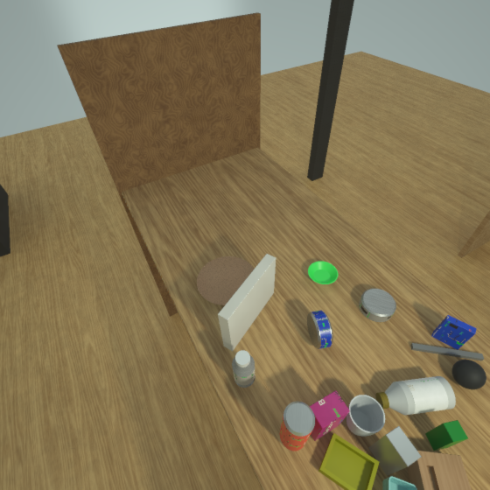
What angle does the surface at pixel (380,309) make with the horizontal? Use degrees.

1

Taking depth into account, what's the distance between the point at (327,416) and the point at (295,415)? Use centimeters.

7

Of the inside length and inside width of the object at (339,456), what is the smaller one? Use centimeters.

5

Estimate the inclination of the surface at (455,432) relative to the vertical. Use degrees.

89

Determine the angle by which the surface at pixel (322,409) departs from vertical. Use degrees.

90

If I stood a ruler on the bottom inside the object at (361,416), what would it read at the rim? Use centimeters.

7

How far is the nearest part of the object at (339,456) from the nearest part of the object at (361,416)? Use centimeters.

2

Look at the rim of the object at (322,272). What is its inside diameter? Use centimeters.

8

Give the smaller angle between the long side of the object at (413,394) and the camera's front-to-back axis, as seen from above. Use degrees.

86

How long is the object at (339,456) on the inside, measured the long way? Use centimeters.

7

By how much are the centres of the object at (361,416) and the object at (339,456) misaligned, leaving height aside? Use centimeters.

8

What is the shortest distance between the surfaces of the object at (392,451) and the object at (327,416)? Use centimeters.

6

